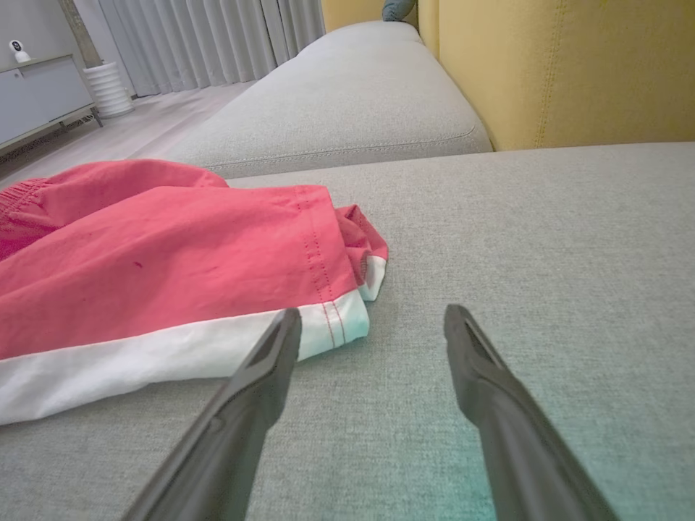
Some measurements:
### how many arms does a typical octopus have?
a typical octopus has eight arms.

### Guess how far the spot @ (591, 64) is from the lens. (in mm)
Roughly 398 millimeters from the viewpoint.

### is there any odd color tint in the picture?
yes, there's a teal tint on the couch near the bottom of the picture.

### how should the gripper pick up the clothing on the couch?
pinch a raised fold of the fabric between the fingers and lift it slowly so it doesn't slip out.

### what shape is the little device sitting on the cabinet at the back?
it has a rounded white body with a dark round spot on the front.

